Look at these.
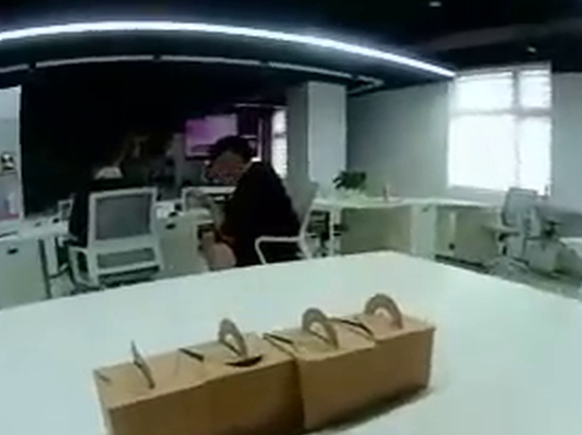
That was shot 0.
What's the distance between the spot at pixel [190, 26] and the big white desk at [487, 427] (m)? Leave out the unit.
4.08
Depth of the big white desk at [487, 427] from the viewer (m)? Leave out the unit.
0.42
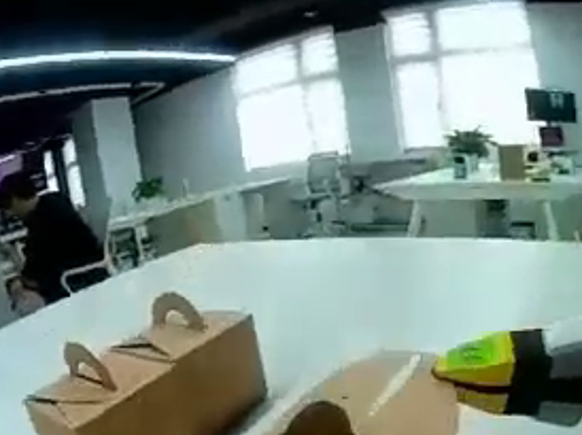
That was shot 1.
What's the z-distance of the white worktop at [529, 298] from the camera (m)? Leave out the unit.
0.53
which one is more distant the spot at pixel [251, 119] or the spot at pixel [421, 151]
spot at pixel [251, 119]
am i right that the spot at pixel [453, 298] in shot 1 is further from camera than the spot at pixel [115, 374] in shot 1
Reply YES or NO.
YES
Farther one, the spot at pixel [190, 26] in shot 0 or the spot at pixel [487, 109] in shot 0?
spot at pixel [487, 109] in shot 0
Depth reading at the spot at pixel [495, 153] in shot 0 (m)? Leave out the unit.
5.10
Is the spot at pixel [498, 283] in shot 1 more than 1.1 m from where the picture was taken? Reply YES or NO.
NO
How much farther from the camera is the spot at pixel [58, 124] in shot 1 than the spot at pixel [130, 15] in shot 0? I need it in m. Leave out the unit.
2.37
